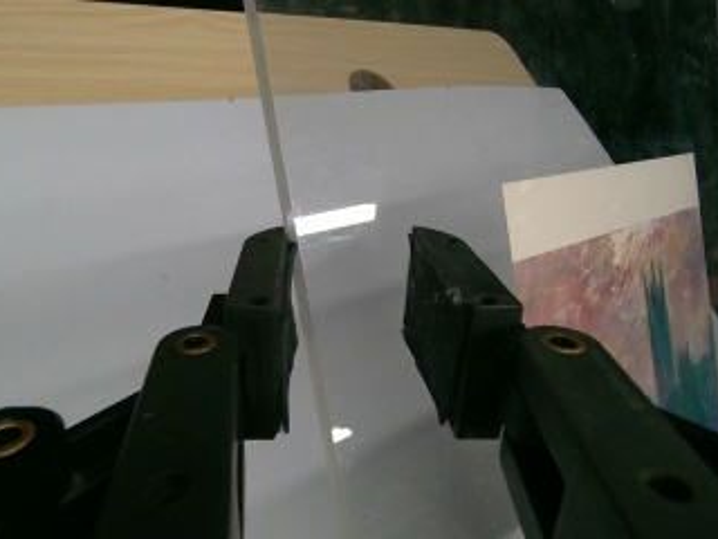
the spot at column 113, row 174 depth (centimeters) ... 24.6
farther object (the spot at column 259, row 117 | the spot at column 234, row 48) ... spot at column 234, row 48
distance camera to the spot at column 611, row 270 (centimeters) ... 20.0
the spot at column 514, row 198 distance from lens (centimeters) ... 17.4
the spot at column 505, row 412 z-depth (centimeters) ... 8.4
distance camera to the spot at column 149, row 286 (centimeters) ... 23.0
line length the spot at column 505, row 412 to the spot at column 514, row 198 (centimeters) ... 10.6
